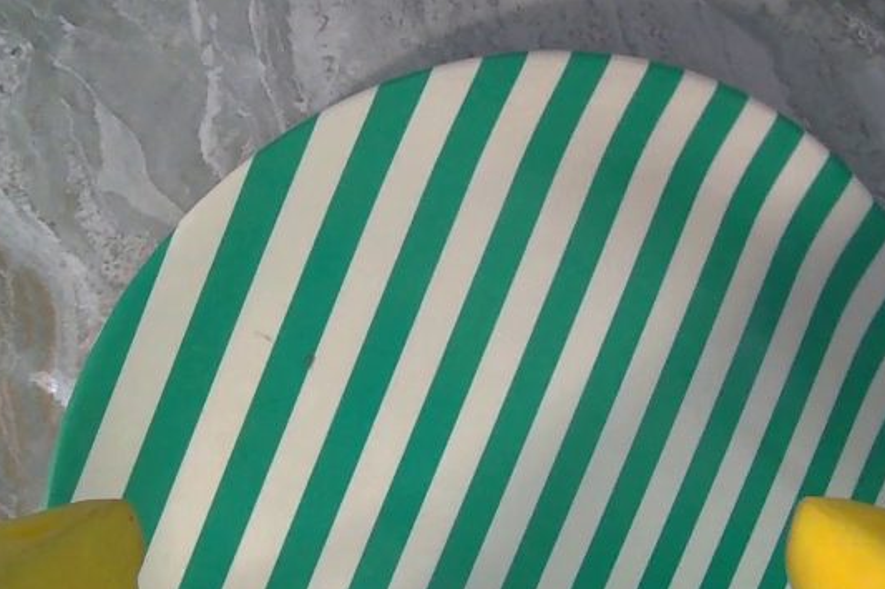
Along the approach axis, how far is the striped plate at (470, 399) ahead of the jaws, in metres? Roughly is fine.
about 0.07 metres
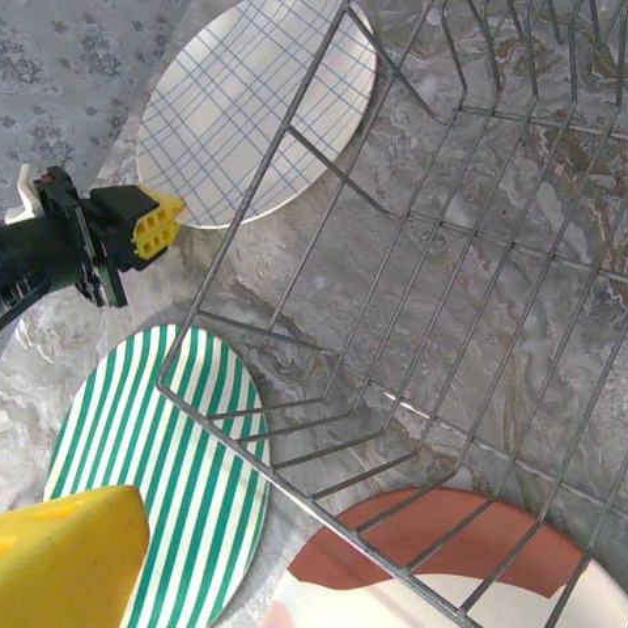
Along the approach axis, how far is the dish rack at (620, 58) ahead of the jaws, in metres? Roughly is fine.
about 0.24 metres
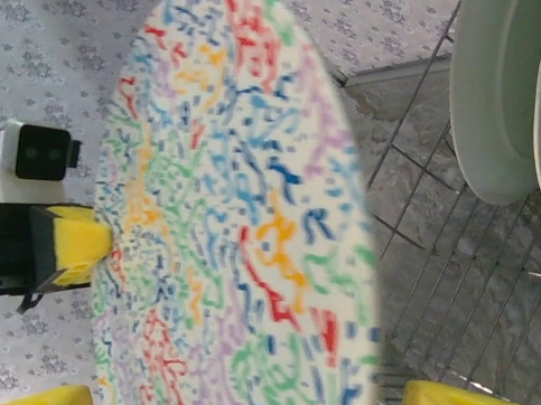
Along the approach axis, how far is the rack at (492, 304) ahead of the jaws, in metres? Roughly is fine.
about 0.29 metres
